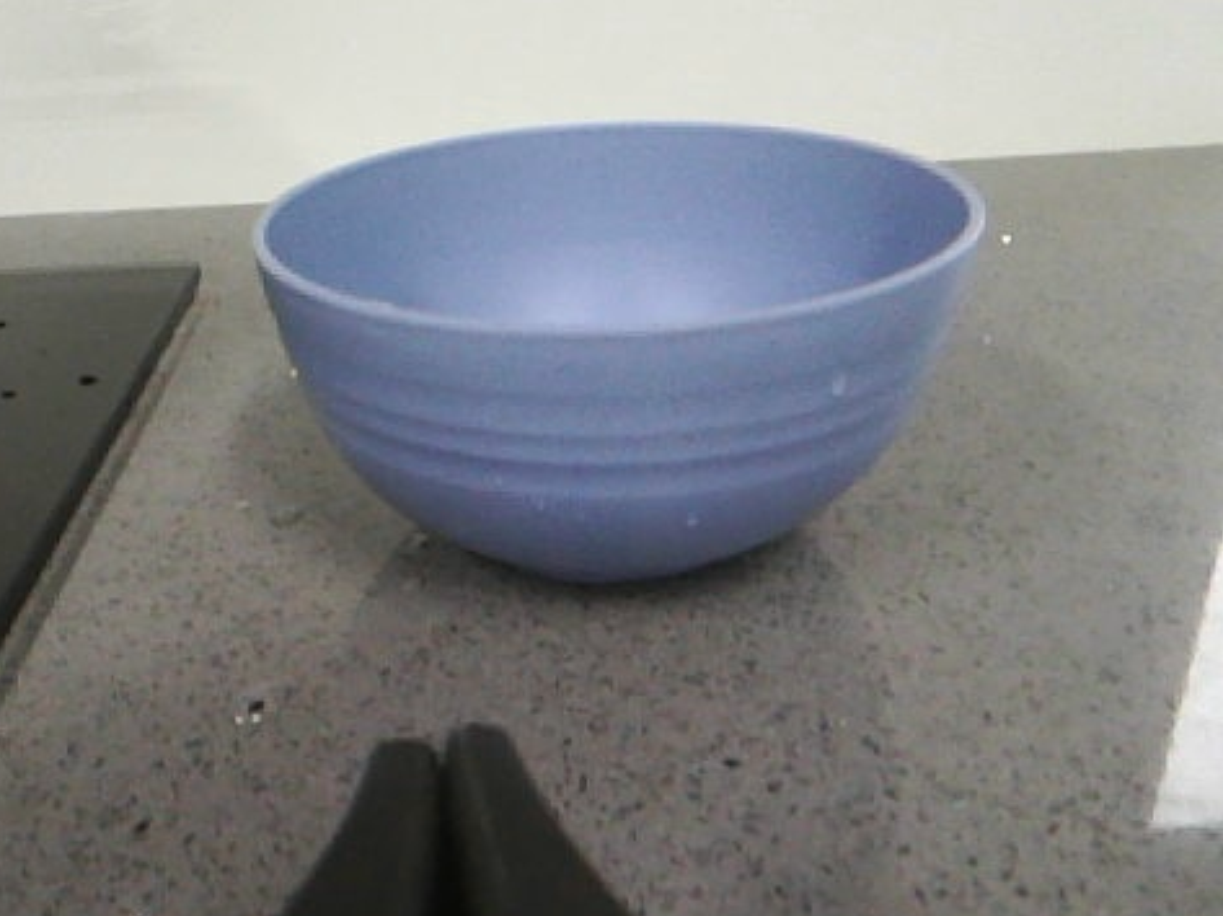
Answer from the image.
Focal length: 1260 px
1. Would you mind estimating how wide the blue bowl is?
4.7 in.
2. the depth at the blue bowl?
8.0 in.
